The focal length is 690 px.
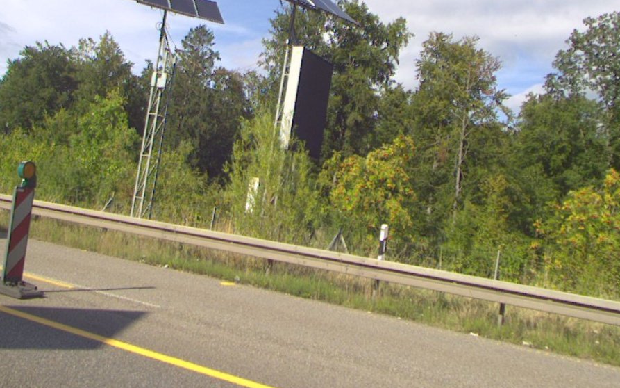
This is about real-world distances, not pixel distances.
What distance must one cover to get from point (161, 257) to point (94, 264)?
5.57ft

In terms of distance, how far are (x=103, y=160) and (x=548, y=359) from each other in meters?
24.9

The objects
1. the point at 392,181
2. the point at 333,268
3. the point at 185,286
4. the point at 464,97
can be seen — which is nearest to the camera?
the point at 185,286

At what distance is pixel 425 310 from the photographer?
10792mm

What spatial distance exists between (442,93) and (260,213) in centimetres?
5836

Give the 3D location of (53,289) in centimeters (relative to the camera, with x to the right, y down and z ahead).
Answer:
(-325, 116, 840)

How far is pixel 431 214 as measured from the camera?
60662 mm

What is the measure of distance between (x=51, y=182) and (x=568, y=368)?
73.2ft

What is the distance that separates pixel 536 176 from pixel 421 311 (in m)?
63.7

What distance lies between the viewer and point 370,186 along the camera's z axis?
22820 millimetres

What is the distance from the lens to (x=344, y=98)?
67.7m

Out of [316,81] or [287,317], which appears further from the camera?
[316,81]

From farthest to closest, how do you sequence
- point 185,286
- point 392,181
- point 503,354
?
point 392,181 → point 185,286 → point 503,354

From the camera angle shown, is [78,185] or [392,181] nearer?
[392,181]

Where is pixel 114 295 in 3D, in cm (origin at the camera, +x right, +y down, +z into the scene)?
(-252, 125, 861)

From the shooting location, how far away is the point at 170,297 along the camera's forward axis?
29.7ft

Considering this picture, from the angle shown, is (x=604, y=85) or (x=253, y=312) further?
(x=604, y=85)

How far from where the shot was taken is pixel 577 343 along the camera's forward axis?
31.8 feet

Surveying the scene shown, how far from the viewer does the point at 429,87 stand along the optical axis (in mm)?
69017

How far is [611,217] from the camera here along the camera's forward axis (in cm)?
2066

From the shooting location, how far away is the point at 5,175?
103 ft

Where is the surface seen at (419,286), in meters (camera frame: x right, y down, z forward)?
(1.65, 1.36, 10.71)

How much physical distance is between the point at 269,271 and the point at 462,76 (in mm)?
50766
